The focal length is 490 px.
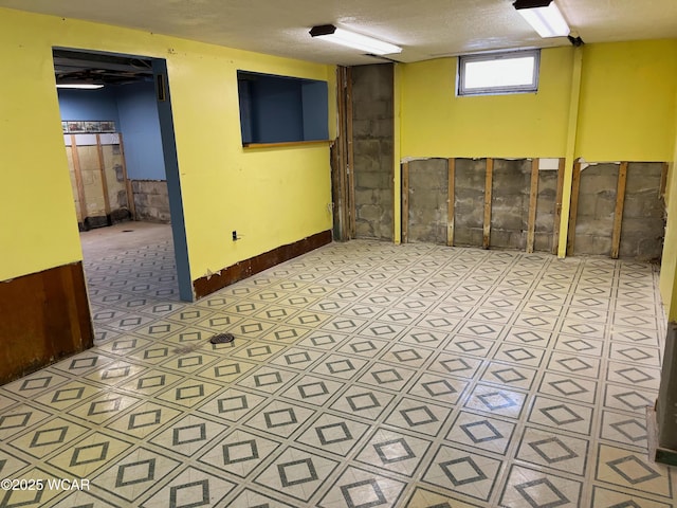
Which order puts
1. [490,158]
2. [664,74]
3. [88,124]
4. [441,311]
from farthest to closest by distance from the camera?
1. [88,124]
2. [490,158]
3. [664,74]
4. [441,311]

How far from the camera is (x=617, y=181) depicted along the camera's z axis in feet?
18.9

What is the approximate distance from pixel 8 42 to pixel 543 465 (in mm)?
4161

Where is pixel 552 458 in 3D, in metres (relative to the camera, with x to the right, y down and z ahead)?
(1.10, 1.05, 2.49)

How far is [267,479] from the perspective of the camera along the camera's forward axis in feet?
7.89

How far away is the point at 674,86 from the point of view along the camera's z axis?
17.4 feet

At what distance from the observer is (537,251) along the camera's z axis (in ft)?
20.9

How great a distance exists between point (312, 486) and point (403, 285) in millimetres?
3140

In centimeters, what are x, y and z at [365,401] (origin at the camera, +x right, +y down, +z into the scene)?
(17, 93, 306)

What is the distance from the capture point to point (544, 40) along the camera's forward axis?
17.1 ft

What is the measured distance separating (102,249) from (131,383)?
4530mm

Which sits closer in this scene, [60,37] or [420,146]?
[60,37]

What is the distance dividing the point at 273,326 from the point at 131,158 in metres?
6.46

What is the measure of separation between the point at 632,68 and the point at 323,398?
507 centimetres

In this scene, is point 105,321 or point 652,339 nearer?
point 652,339

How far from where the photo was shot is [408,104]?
22.1ft

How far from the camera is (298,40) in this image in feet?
15.7

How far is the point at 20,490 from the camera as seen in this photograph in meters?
2.39

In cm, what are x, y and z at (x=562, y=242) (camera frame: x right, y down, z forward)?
(281, -14, 612)

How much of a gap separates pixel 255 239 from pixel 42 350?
265cm

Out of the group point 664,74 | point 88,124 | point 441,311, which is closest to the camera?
point 441,311

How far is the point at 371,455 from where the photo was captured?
256cm

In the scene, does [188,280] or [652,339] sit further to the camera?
[188,280]
